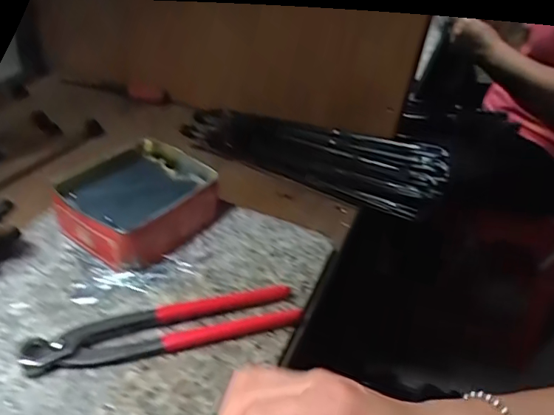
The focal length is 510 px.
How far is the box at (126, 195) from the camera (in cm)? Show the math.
Edges: (69, 239), (212, 168)
Real size across the view ≈ 14.4 cm
Size in pixels = √((212 − 69)² + (239 − 168)²) = 160 px
Depth = focal length × real size ÷ size in pixels = 510 × 14.4 ÷ 160 = 45.9 cm
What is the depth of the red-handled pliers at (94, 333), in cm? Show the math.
Edges: (23, 369), (301, 309)
Real size across the view ≈ 21.0 cm
Size in pixels = √((301 − 23)² + (369 − 309)²) = 284 px
Depth = focal length × real size ÷ size in pixels = 510 × 21.0 ÷ 284 = 37.7 cm
